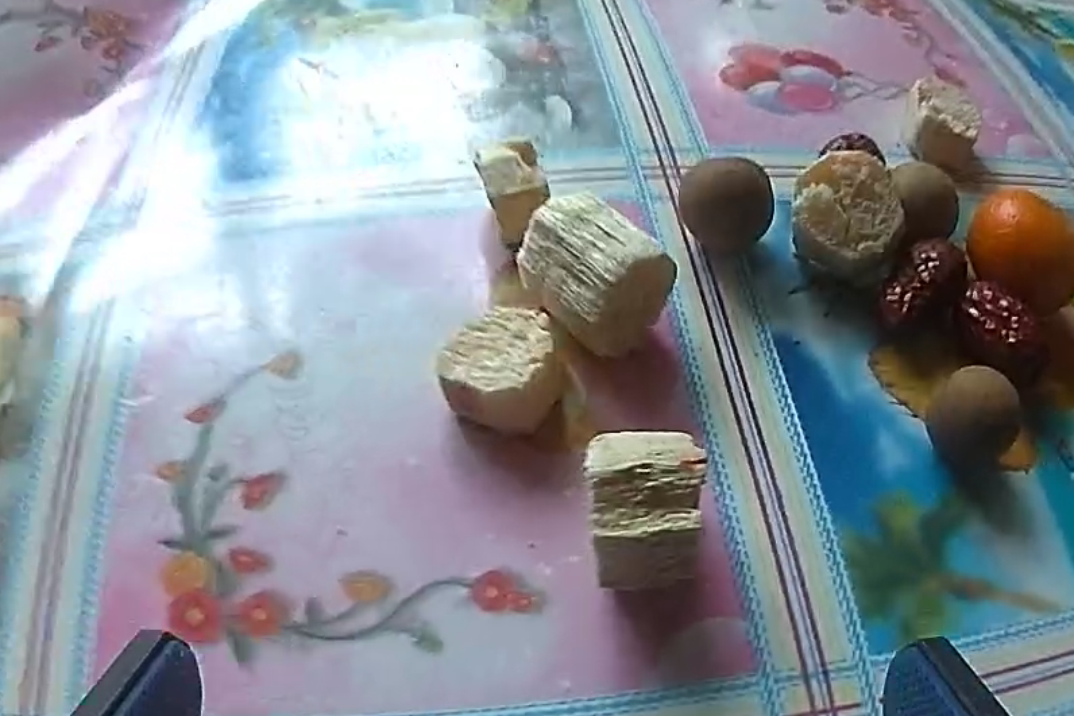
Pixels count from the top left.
Question: If you crop this photo from the bottom edge upward, is the pale sugarcane chunk seen at (591, 267) the last of the two to be cut away, compared with the pale cut chunk seen at (501, 376)?
Answer: yes

Question: Turn the image a quarter turn anticlockwise: which of the pale cut chunk seen at (501, 376) or the pale sugarcane chunk seen at (591, 267) is then nearer the left-hand edge?
Answer: the pale sugarcane chunk

